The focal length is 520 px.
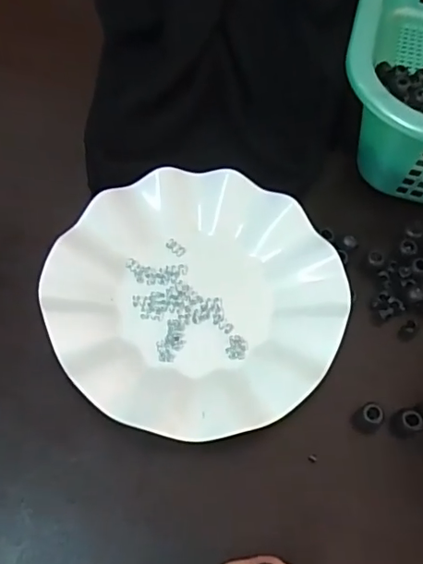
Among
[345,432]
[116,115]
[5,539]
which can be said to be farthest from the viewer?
[116,115]

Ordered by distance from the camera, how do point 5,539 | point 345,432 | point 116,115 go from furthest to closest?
1. point 116,115
2. point 345,432
3. point 5,539

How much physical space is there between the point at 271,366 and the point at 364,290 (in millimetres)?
95

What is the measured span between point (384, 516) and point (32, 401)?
217 millimetres

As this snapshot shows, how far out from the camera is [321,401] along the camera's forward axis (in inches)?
12.94

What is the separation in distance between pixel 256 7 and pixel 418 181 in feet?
0.541

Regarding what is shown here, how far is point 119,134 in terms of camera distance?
0.358 metres

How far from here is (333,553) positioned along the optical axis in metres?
0.288

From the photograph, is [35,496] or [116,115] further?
[116,115]

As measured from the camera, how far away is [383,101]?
310 mm

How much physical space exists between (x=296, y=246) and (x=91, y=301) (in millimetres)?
143

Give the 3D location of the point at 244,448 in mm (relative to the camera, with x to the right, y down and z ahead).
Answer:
(19, 98, 312)

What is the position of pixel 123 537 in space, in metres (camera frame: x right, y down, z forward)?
(-0.049, 0.141, 0.291)

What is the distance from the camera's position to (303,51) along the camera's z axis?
36.2 cm

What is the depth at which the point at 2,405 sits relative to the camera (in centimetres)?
32.1

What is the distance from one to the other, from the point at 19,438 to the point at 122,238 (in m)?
0.143

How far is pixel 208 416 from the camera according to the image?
11.86 inches

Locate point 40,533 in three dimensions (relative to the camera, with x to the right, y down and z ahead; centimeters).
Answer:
(-9.4, 13.7, 28.6)

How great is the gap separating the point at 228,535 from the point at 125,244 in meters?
0.192

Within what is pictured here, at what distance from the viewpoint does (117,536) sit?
0.953 feet

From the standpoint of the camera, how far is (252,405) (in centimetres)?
30.8

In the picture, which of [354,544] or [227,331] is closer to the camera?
[354,544]

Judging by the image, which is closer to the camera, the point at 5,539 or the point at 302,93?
the point at 5,539
